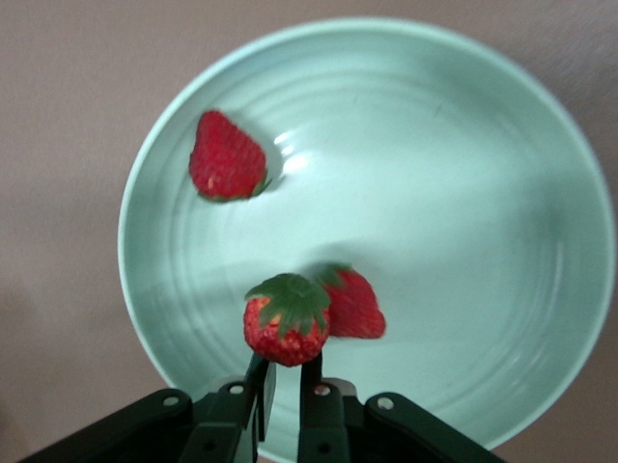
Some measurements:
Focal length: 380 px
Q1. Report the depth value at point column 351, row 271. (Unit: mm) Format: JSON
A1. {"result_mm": 174}

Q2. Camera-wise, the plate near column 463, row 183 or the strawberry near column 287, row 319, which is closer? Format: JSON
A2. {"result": "strawberry"}

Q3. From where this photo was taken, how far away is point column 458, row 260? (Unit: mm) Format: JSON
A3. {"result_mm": 166}

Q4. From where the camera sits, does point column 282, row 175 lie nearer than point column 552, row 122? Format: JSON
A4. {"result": false}

